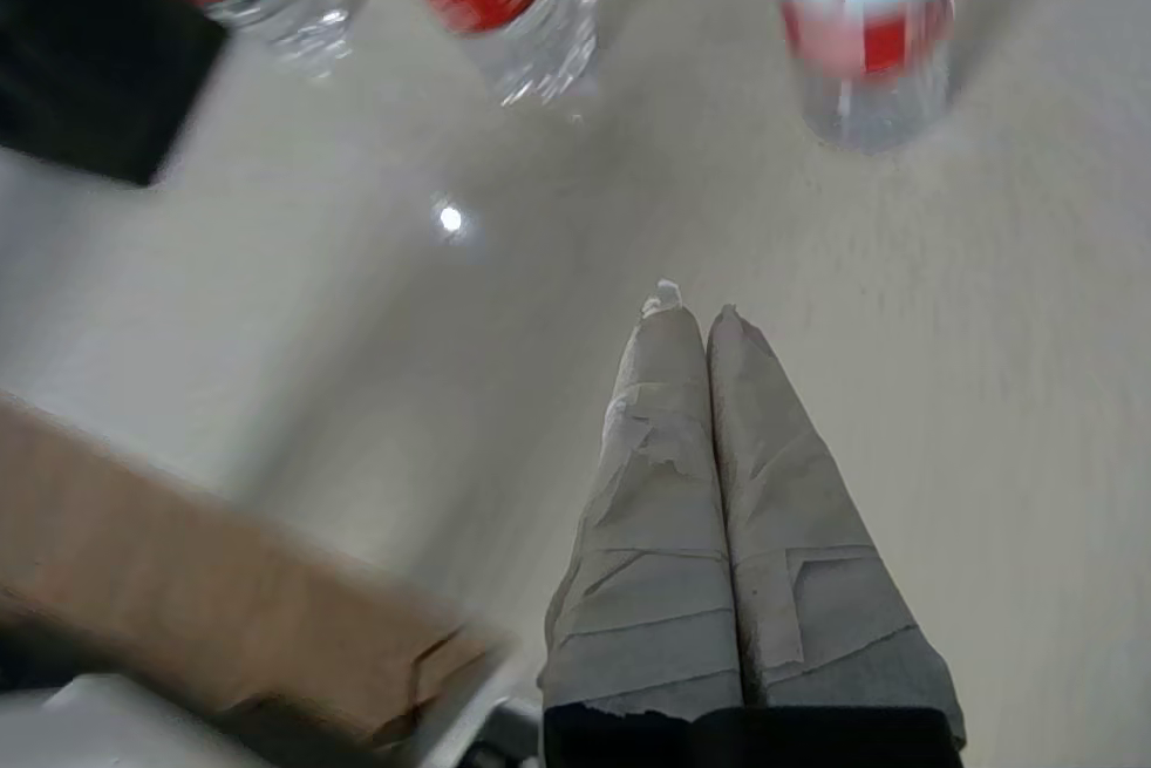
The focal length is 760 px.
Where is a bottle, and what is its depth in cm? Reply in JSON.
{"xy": [866, 13], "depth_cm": 25.1}
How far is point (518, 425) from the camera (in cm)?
35.9
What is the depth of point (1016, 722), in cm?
26.2
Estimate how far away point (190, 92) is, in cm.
51.0
